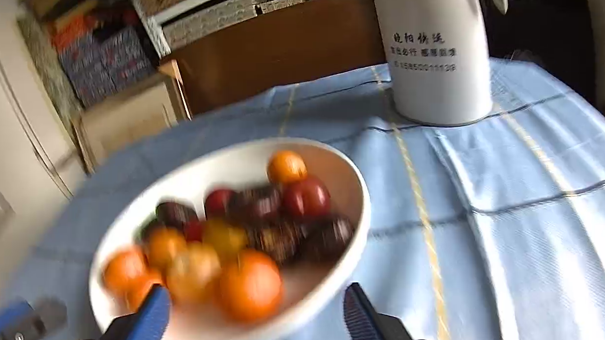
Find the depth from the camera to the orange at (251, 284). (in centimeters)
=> 17.7 centimeters, roughly.
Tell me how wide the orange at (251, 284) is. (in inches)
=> Best guess: 1.6 inches.
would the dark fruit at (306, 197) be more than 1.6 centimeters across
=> Yep.
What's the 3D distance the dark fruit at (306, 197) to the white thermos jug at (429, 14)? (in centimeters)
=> About 24.5 centimeters, straight-line.
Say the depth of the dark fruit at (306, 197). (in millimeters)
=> Maybe 228 millimeters.
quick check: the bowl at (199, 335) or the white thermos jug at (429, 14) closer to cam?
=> Closer: the bowl
